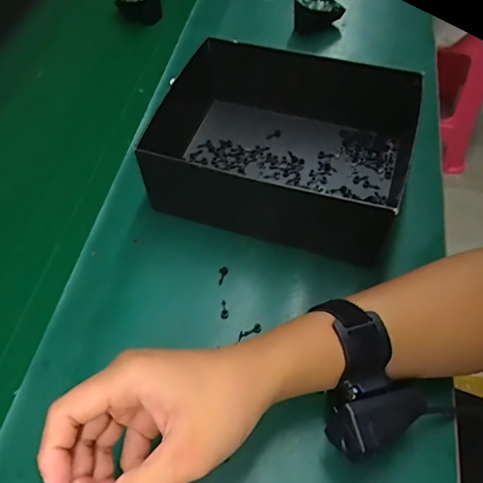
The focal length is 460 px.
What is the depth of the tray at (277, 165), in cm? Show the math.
Edges: (151, 118), (405, 185)
Actual size ≈ 26.4 cm
Apparent size = √((405 - 151)² + (185 - 118)²) = 263 px
Distance = focal length · actual size / apparent size = 460 · 26.4 / 263 = 46.2 cm
